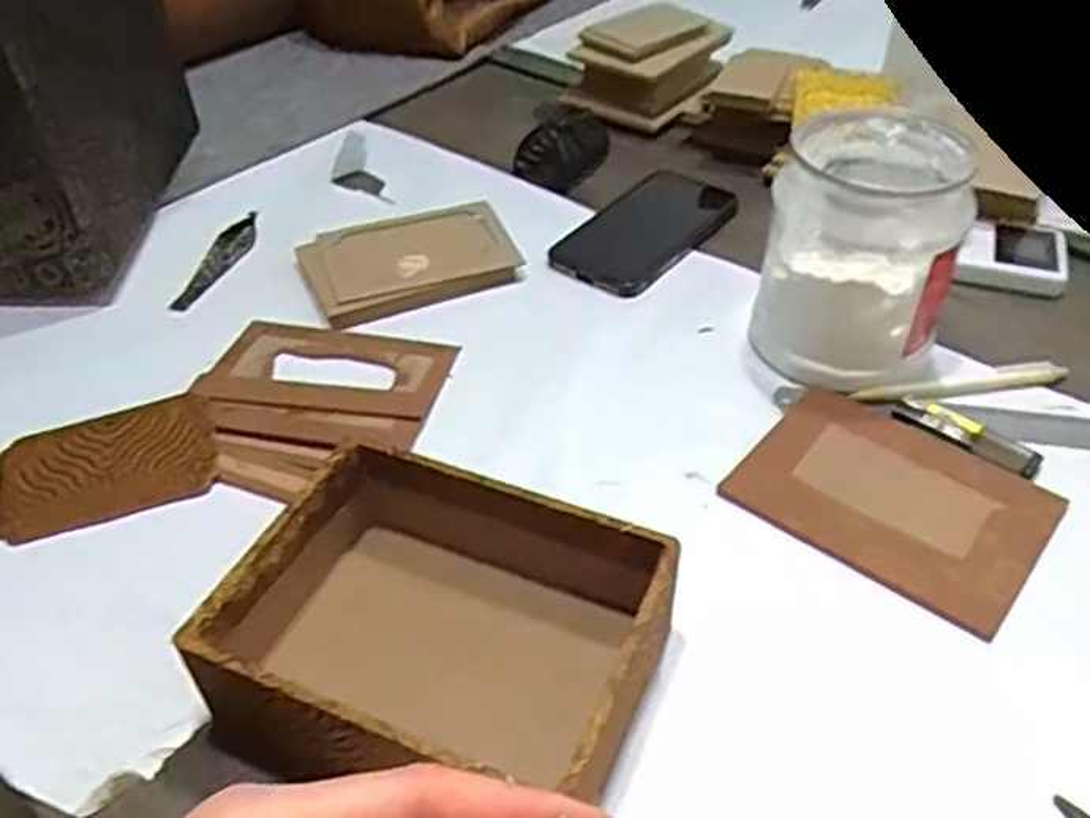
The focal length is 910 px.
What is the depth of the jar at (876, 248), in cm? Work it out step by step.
Opposite edges: (857, 107), (857, 389)
Actual span across the line of sight ≈ 17.8 cm
Span in pixels = 389 − 107 = 282 px
Depth = focal length × actual span / span in pixels = 910 × 17.8 / 282 = 57.4 cm
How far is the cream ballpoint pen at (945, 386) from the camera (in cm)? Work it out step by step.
Opposite edges: (853, 398), (1068, 369)
Actual span across the line of sight ≈ 13.8 cm
Span in pixels = √((1068 − 853)² + (398 − 369)²) = 217 px
Depth = focal length × actual span / span in pixels = 910 × 13.8 / 217 = 57.9 cm
